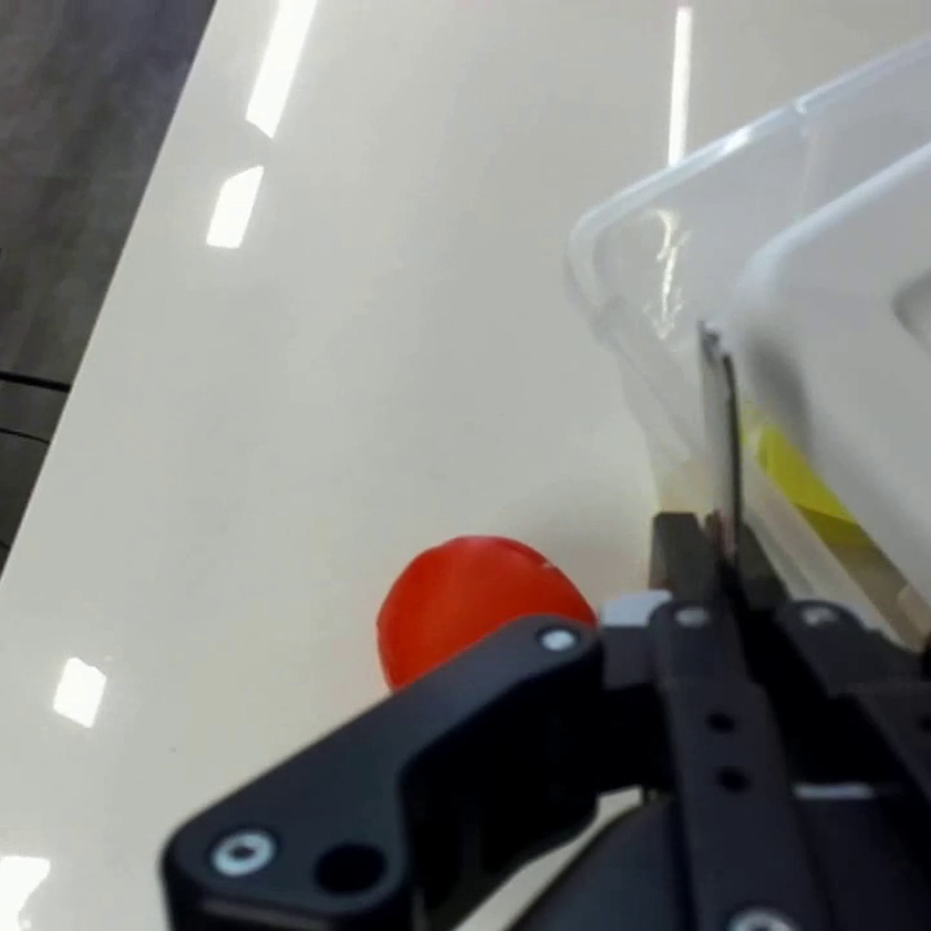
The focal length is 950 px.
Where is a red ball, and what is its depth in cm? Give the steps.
Location: (480, 579)
Edge pixels: (378, 629), (557, 570)
Size in pixels = sqrt((557 - 378)^2 + (629 - 570)^2) = 188 px
Actual size: about 4.6 cm
Distance = focal length * actual size / size in pixels = 950 * 4.6 / 188 = 23.2 cm
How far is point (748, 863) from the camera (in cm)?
7.6
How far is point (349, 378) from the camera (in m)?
0.310
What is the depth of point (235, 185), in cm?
35.0
